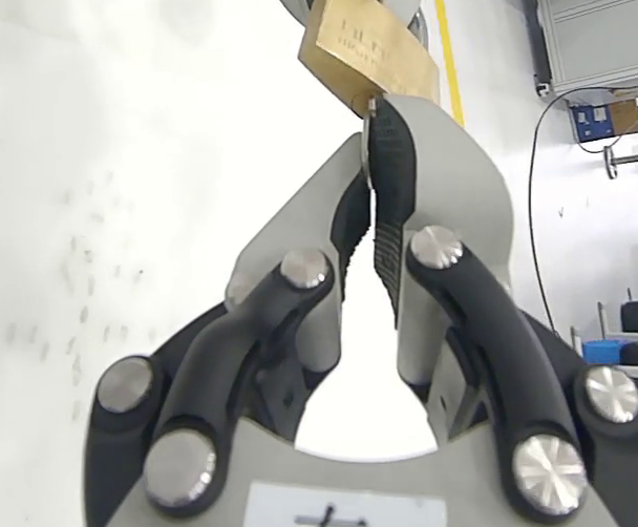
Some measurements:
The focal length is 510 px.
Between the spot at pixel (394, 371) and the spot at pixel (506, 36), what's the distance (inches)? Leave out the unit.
116.3

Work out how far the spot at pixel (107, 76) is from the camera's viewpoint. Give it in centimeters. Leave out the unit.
28.2

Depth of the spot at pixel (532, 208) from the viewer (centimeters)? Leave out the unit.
287.0

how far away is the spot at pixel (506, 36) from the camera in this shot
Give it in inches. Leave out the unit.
109.9

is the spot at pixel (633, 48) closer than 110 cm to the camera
No.

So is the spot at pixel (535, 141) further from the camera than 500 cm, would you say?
No.

